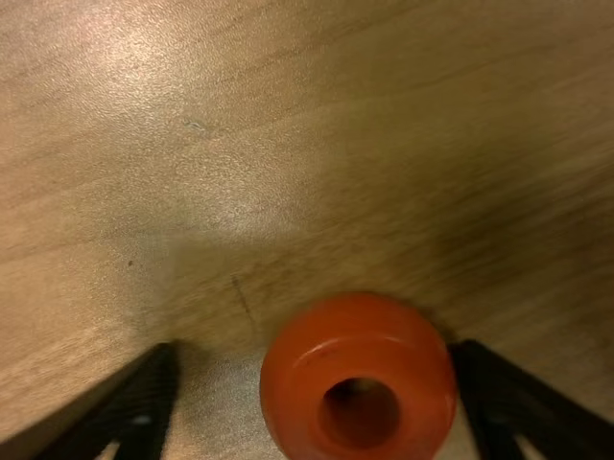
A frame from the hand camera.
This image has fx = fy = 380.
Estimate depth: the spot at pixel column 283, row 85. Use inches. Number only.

3.2

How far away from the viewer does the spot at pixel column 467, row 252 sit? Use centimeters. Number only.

9.1

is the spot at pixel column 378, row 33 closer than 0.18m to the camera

yes

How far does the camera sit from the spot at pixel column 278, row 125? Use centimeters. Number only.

8.4

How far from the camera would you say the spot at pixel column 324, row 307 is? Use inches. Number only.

3.4

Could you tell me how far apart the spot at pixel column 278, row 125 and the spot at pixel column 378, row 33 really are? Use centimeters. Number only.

2.9

